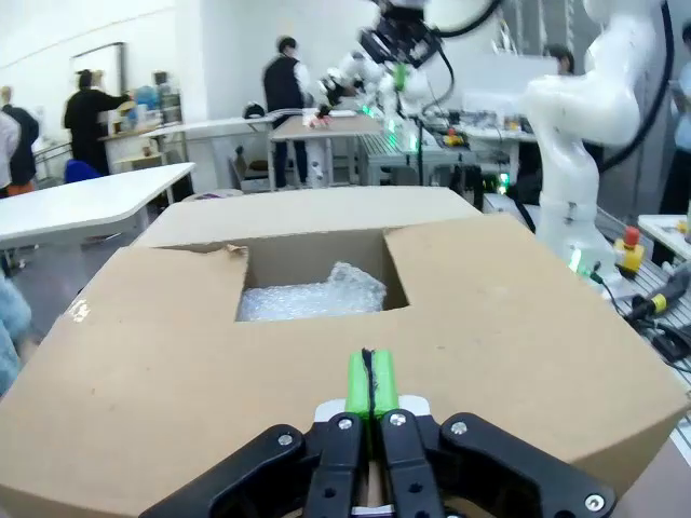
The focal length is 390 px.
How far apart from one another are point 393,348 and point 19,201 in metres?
1.658

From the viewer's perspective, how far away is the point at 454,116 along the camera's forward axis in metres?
2.445

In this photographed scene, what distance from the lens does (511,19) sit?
4.221 metres

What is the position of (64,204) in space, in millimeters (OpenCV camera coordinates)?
(-881, -189, 1003)

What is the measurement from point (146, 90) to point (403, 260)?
4.867 meters

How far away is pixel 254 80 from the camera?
4132 millimetres

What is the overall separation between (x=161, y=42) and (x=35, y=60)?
2035 mm

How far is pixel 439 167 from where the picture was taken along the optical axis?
7.990 ft

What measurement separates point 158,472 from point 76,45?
229.39 inches

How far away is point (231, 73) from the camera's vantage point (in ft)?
11.961

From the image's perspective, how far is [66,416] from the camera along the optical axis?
142 mm

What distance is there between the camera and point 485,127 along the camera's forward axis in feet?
7.077

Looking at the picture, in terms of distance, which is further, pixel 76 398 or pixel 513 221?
pixel 513 221

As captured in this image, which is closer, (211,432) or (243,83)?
(211,432)

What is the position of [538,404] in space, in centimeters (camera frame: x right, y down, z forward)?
(8.3, 6.0, 14.6)

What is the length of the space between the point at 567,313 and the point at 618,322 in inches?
1.31

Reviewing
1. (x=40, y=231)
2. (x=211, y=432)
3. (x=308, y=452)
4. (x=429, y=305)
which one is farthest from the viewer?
(x=40, y=231)

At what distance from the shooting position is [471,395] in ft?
0.509

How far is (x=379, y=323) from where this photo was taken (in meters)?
0.208

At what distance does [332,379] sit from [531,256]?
0.604ft

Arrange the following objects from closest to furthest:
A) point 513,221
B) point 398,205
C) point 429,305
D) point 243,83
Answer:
1. point 429,305
2. point 513,221
3. point 398,205
4. point 243,83

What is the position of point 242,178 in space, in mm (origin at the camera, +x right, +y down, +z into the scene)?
(-1033, -876, 3844)

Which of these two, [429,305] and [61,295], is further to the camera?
[61,295]
